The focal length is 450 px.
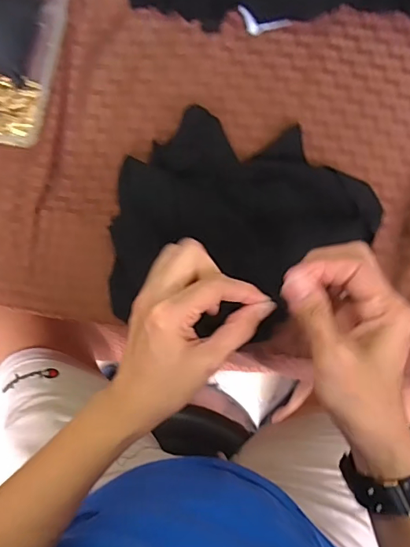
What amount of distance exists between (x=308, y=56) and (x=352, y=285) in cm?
30.9

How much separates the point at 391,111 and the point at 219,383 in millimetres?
701

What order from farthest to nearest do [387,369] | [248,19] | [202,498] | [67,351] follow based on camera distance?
[67,351] > [248,19] > [202,498] > [387,369]

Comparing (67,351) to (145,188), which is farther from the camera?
(67,351)

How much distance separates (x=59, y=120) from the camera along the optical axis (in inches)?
18.99

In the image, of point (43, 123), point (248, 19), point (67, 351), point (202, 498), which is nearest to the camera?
point (202, 498)

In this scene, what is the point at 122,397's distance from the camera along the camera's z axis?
0.303m

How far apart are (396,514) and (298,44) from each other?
45.1 cm

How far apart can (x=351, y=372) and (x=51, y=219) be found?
0.313 meters

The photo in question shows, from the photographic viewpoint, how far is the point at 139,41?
50.8 cm

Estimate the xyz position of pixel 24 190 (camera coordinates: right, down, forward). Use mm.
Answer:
(-182, -81, 453)

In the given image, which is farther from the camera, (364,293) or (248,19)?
(248,19)

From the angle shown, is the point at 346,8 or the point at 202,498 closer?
the point at 202,498

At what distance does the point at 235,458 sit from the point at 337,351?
32.2cm

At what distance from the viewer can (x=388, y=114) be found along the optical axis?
0.510 meters

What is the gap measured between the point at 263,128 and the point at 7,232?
0.914 feet

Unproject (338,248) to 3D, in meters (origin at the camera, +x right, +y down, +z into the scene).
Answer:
(0.089, -0.015, 0.331)

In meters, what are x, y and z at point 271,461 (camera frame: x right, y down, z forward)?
(0.082, 0.232, 0.542)

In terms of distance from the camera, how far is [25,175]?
456mm

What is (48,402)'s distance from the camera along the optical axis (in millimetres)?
536

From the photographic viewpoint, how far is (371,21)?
530mm

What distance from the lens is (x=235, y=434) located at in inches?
23.71

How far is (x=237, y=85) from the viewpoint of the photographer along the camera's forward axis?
50.6 centimetres
